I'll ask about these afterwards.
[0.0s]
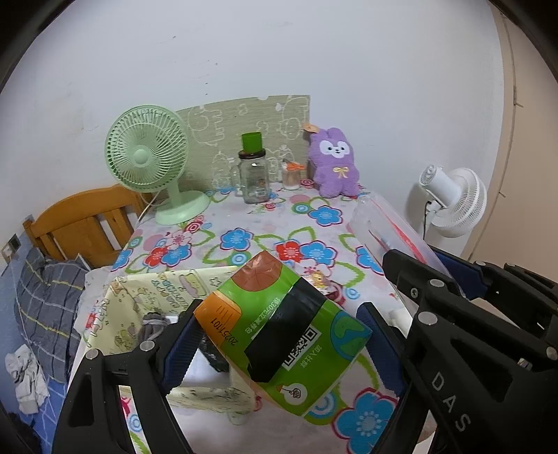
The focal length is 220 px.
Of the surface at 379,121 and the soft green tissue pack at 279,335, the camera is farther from the surface at 379,121.
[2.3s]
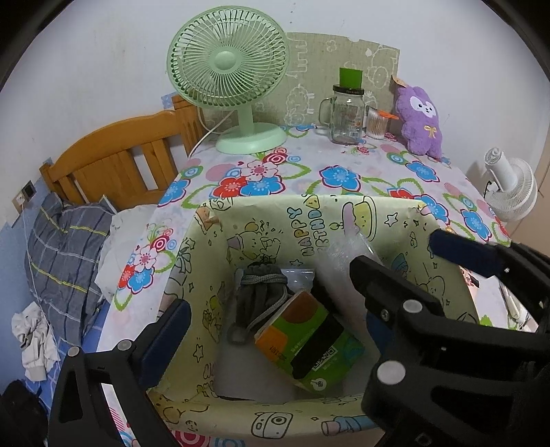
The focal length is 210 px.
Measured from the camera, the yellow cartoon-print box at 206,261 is 15.4 centimeters away.
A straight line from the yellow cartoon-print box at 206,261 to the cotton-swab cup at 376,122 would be 54.1 centimeters long.
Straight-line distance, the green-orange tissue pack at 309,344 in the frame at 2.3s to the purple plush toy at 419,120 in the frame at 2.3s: 57.3 centimeters.
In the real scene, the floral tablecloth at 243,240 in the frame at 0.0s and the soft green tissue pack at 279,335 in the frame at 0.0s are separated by 37.1 centimeters, point to point.
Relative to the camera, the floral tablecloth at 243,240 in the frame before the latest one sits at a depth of 45.2 centimeters.
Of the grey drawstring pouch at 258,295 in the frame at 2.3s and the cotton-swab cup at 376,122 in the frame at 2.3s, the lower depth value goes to the grey drawstring pouch.
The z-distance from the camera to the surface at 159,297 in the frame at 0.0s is 26.2 centimeters.
